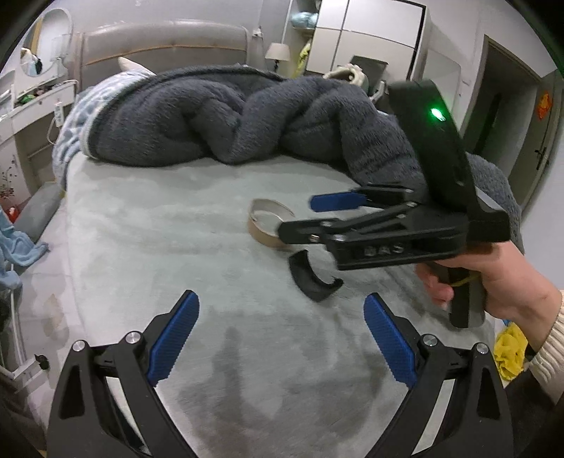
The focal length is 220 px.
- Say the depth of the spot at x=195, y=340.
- Approximately 0.134 m
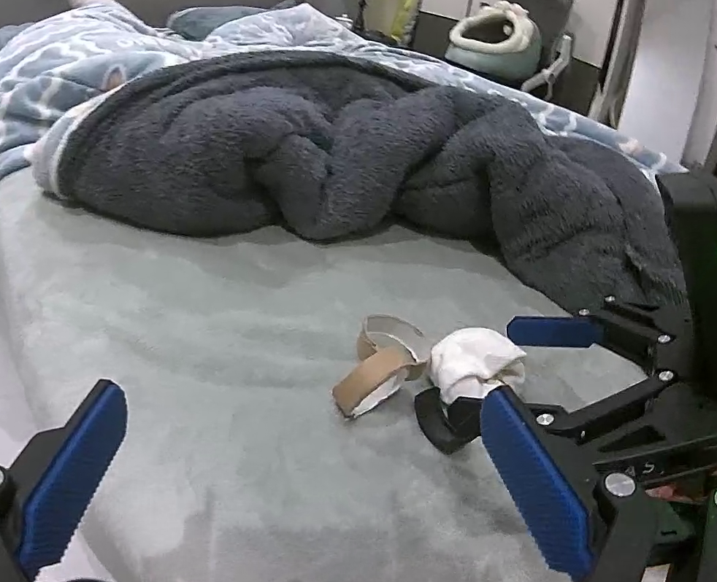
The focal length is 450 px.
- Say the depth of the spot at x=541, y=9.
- Approximately 1.616 m
